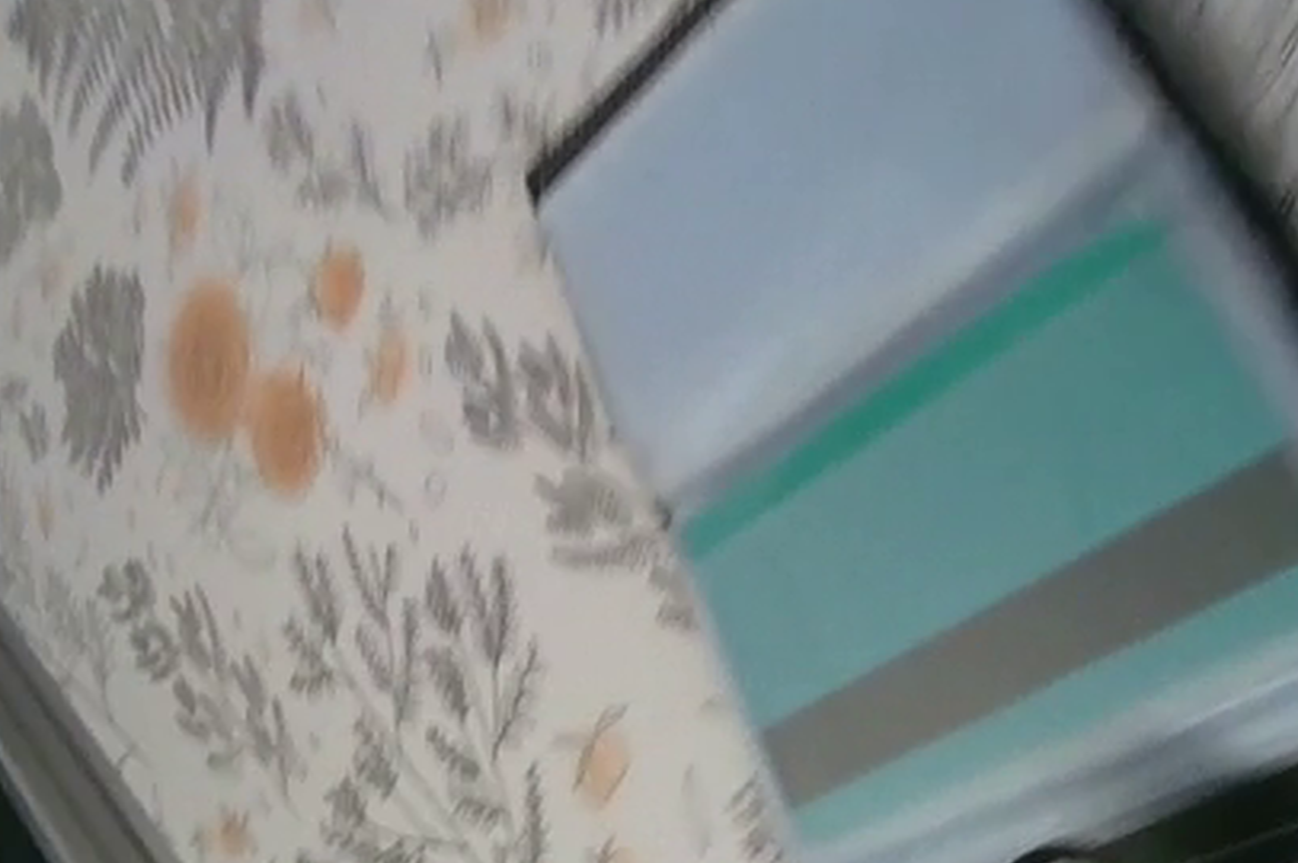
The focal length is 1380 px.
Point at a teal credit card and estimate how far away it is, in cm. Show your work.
Pixel: (1034, 538)
Edges: (727, 661), (1274, 403)
Span in the image = √((1274 - 727)² + (661 - 403)²) = 605 px
Physical span ≈ 8.5 cm
Depth = focal length · physical span / span in the image = 1380 · 8.5 / 605 = 19.4 cm
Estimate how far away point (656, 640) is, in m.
0.24
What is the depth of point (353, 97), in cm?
30.5
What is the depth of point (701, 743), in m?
0.23
